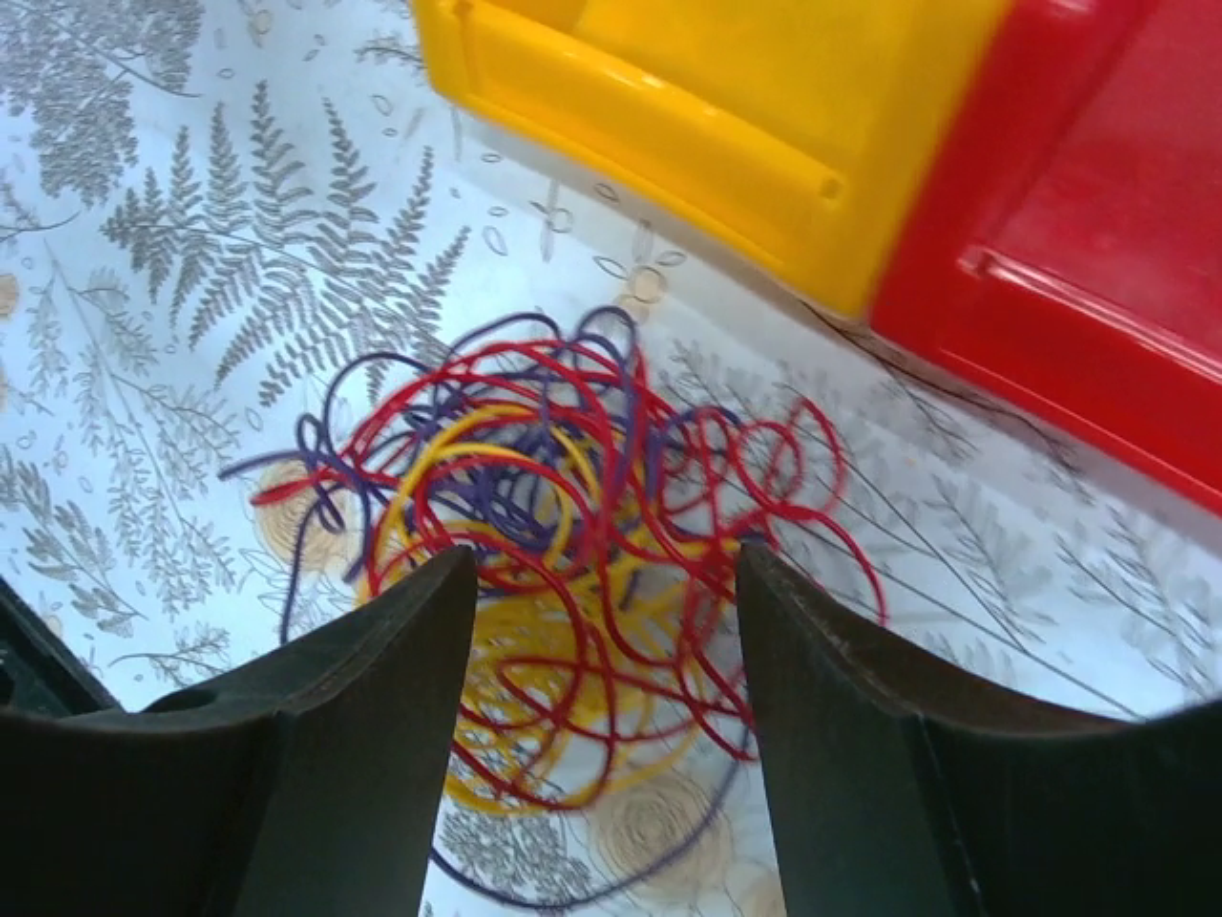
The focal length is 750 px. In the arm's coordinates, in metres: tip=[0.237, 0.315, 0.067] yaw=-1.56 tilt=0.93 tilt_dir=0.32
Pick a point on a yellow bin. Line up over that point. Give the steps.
Yellow bin: at (804, 109)
Where the gripper would land: (674, 542)
Gap right in the image ≈ 0.033 m
Gap up in the image ≈ 0.104 m
Image right, in the arm's axes = (cos(yaw), sin(yaw)) = (cos(-1.56), sin(-1.56)) = (0.011, -1.000)
Image up, in the arm's axes = (-sin(yaw), cos(yaw)) = (1.000, 0.011)
Move = gap right × image right + gap up × image up = 0.033 × (0.011, -1.000) + 0.104 × (1.000, 0.011) = (0.104, -0.032) m
New position = tip + move = (0.237, 0.315) + (0.104, -0.032) = (0.341, 0.283) m
Length of the move = √(0.104² + (-0.032)²) = 0.109 m
Lined up already (within 0.02 m)? 0.109 ≥ 0.02, so no
